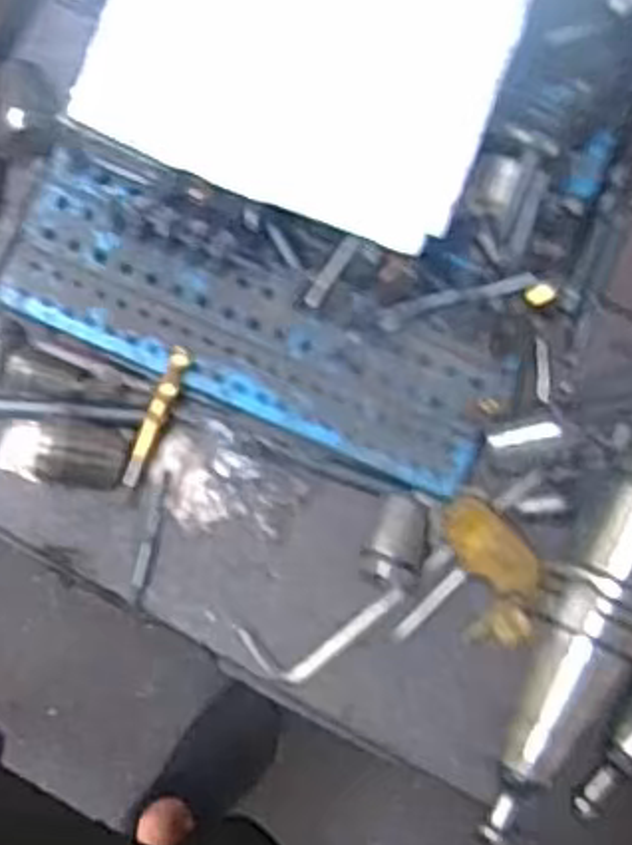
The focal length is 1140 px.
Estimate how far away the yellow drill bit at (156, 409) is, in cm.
53.2
